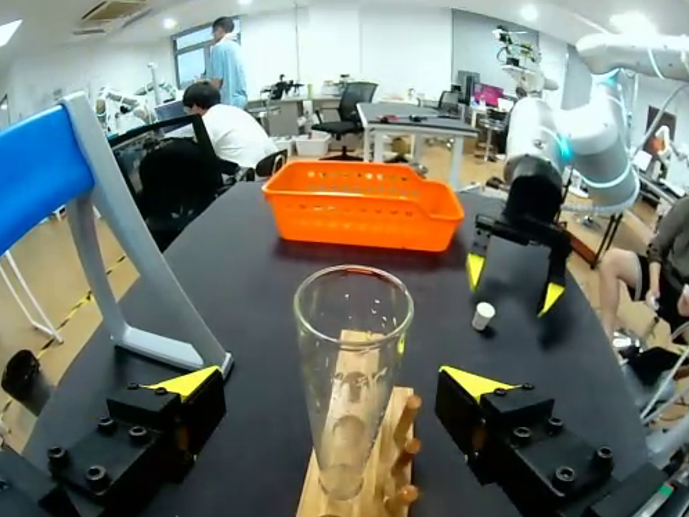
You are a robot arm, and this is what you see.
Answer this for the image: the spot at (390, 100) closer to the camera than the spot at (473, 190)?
nope
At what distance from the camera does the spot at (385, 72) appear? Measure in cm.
420
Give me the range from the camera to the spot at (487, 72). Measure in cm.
397
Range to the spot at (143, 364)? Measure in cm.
25
